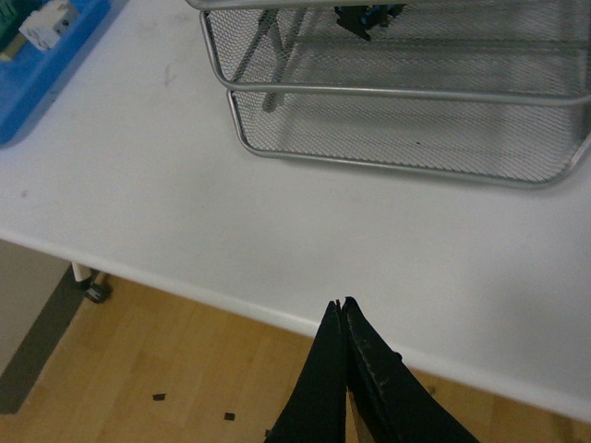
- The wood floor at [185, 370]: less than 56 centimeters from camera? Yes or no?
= no
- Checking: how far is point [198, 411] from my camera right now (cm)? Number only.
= 95.7
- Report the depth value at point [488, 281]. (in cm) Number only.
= 24.9
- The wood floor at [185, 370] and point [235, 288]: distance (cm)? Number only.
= 83.4
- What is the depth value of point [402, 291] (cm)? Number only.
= 26.2
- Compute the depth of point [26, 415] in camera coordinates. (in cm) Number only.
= 107.3
